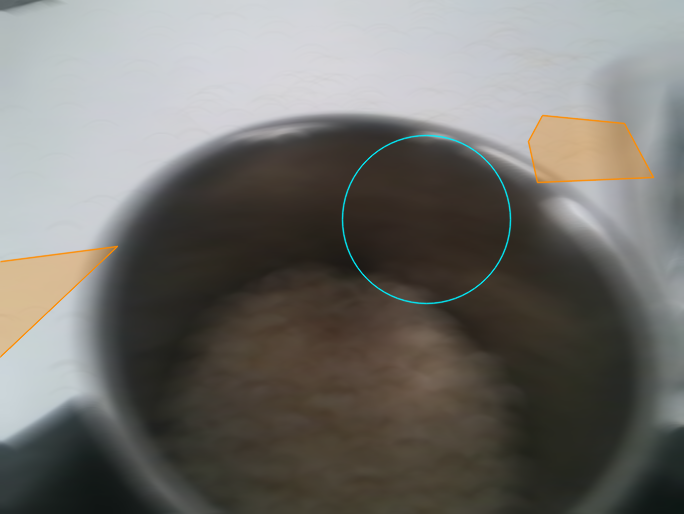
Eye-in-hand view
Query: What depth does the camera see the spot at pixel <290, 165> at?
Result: 4.1 in
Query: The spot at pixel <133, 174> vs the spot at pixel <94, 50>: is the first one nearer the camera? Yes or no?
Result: yes
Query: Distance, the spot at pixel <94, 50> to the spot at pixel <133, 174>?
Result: 5.2 in
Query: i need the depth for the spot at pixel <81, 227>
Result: 13.1 in
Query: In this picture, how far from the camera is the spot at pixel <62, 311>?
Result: 12.2 in
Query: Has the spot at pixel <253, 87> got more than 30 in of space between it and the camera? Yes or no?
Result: no
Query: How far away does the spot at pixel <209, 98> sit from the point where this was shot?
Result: 14.1 in
